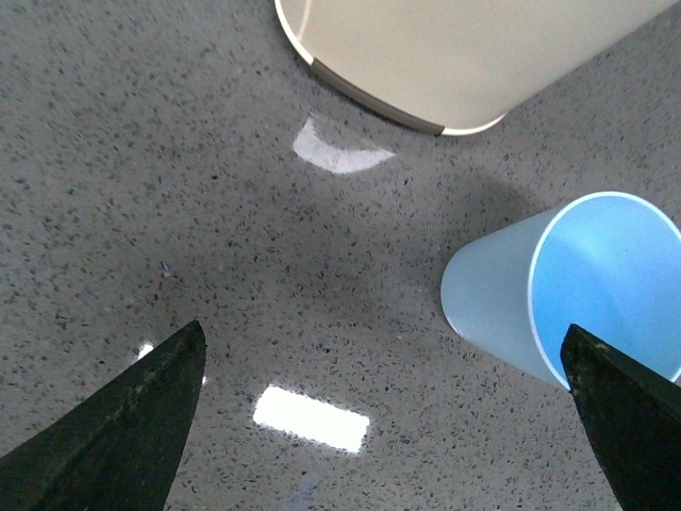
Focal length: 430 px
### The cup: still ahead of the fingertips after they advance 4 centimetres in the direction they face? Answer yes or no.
yes

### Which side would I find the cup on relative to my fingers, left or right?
right

